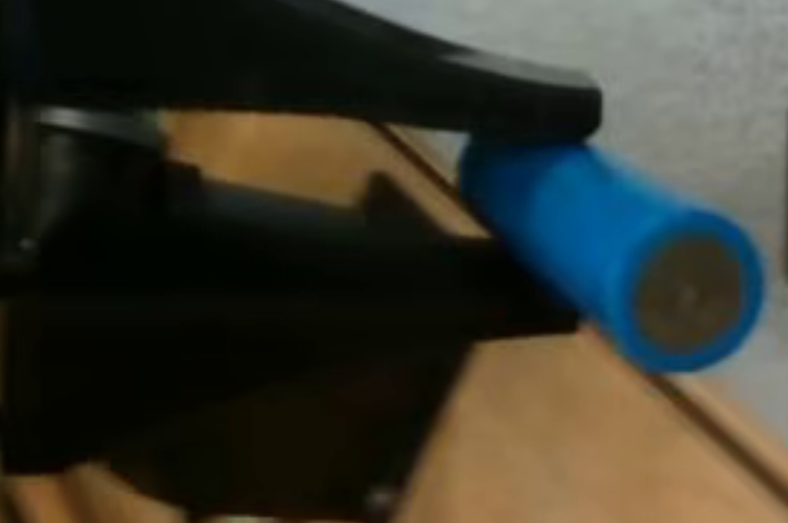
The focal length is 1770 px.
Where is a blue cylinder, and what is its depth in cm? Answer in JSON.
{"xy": [652, 265], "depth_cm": 19.0}
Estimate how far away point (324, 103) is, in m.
0.21
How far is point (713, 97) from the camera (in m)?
0.47
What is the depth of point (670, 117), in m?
0.48
